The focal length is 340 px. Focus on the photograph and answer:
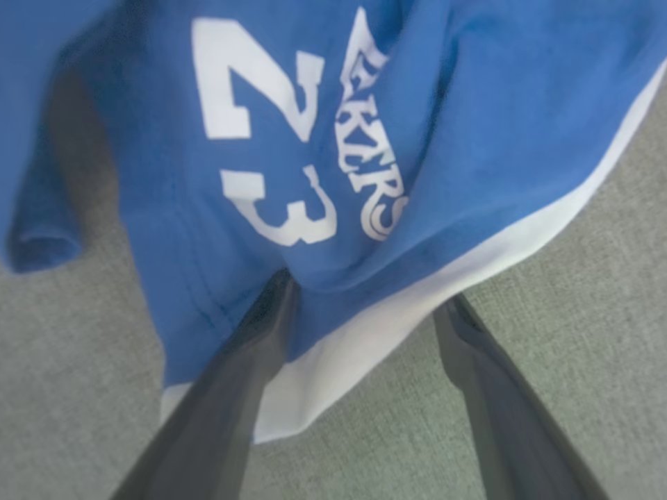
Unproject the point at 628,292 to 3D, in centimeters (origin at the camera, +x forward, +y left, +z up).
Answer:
(10.1, -9.1, -1.3)

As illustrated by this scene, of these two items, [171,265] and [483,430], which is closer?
[483,430]

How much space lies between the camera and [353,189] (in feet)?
0.28

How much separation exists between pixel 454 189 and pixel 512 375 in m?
0.04

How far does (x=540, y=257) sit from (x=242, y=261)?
0.09 meters

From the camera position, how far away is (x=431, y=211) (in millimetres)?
82

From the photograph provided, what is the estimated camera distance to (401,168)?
3.32 inches

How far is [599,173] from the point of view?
0.291 feet

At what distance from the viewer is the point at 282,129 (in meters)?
0.08

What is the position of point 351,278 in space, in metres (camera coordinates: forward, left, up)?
(0.090, -0.005, -0.007)

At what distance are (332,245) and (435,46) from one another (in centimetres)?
5.2

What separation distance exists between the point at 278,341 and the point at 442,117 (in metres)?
0.07

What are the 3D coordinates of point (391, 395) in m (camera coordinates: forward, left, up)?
(0.101, -0.017, -0.043)

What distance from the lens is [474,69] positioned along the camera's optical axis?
0.08 metres

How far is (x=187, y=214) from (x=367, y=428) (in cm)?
8.0

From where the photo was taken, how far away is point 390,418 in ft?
0.33

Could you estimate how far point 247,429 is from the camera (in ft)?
0.24

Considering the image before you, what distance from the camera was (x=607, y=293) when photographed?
0.10 metres

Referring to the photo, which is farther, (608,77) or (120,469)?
(120,469)

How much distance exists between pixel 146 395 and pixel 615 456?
149 mm
